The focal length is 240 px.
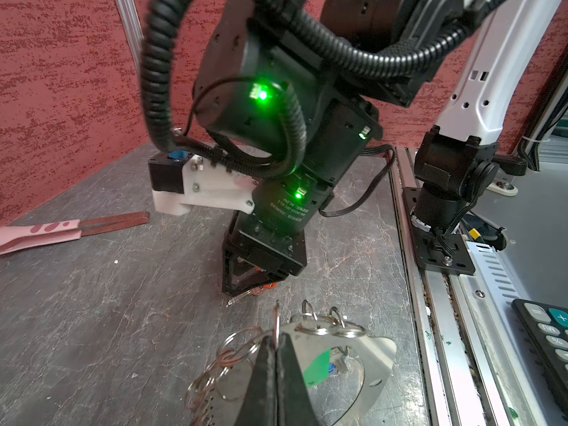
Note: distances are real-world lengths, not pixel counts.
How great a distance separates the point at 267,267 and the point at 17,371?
304 millimetres

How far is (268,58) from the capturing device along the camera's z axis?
11.5cm

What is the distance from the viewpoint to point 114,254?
0.379 meters

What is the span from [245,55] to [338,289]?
287mm

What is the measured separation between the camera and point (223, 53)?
121 millimetres

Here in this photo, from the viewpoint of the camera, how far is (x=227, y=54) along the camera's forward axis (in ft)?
0.387

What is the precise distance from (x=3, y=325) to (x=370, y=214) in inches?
21.62

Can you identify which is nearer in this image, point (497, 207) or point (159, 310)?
point (159, 310)

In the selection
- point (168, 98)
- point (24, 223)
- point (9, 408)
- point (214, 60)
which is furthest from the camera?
point (24, 223)

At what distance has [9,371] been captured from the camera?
24.9 centimetres

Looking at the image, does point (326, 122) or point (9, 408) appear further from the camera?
point (9, 408)

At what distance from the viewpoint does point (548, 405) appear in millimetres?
227

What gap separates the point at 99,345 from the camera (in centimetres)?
26.8

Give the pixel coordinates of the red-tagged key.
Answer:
[261, 291]

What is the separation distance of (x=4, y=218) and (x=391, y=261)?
2.357ft

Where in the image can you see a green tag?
(317, 366)

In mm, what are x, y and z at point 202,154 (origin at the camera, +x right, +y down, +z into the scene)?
(-66, -44, 190)

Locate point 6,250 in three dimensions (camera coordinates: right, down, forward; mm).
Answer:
(-439, 55, 362)

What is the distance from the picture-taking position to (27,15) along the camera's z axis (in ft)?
1.459
